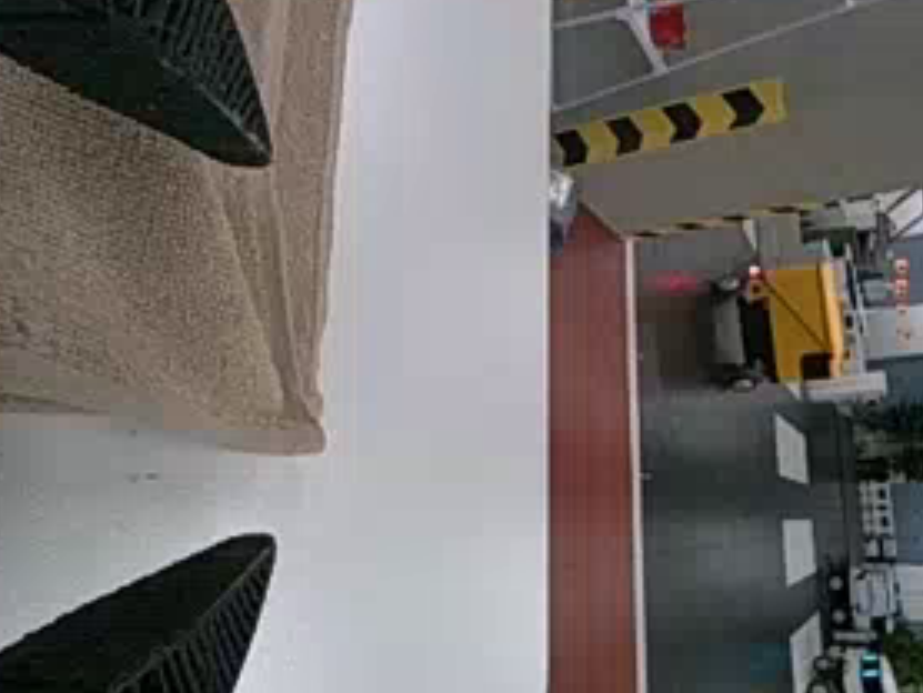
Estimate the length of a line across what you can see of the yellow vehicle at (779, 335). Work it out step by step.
True size ≈ 69.2 cm
Endpoints: (773, 272), (784, 382)
Size in the image = √((784 - 773)² + (382 - 272)²) = 111 px
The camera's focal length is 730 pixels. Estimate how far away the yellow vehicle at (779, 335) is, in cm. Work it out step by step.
Distance from the camera = focal length × true size / size in the image = 730 × 69.2 / 111 = 455.1 cm
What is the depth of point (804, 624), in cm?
669.6
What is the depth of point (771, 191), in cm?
262.3
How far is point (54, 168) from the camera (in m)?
0.19
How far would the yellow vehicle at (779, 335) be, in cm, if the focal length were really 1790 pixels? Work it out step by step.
Distance from the camera = focal length × true size / size in the image = 1790 × 69.2 / 111 = 1115.9 cm
